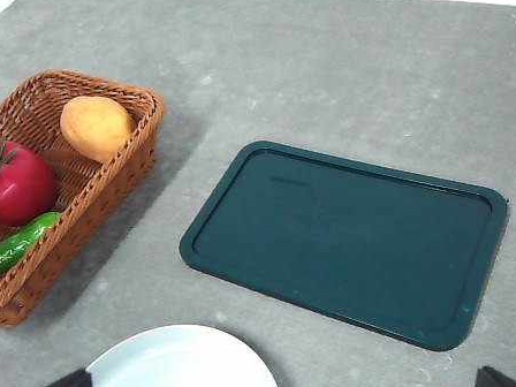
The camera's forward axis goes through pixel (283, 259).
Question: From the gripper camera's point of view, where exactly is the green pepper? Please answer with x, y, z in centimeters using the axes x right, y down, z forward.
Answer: (-25.5, -0.4, 47.6)

